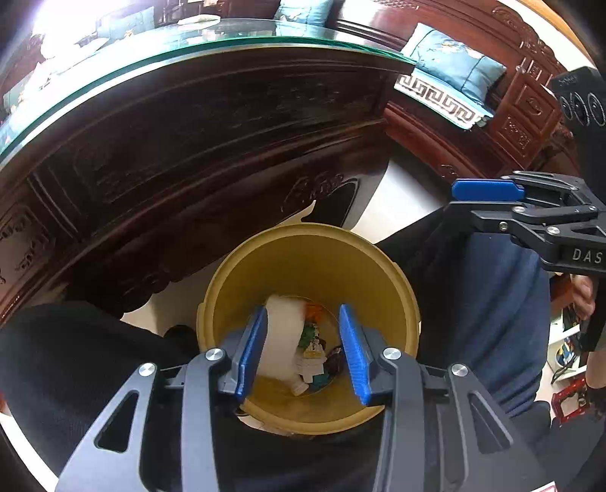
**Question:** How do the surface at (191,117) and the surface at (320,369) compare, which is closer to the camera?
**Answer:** surface at (191,117)

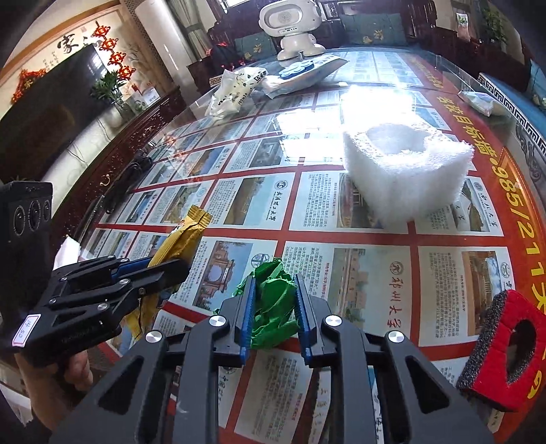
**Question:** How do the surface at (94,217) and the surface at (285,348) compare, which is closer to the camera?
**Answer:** surface at (285,348)

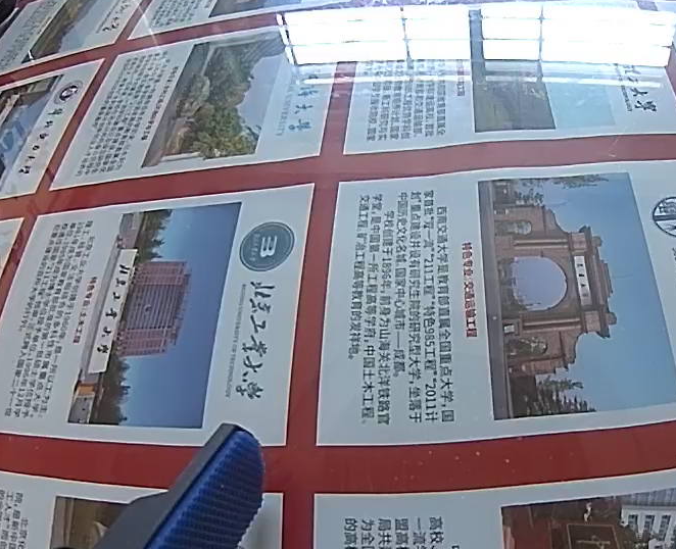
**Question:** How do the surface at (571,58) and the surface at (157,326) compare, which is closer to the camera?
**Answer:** surface at (157,326)

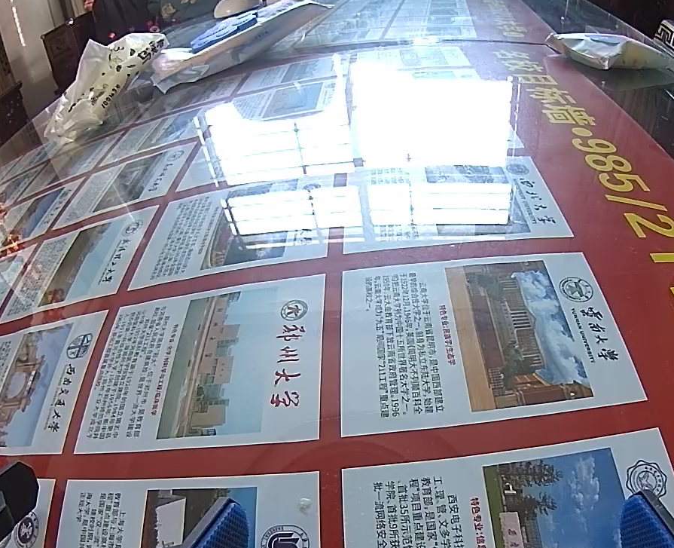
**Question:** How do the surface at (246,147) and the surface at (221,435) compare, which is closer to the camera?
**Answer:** surface at (221,435)

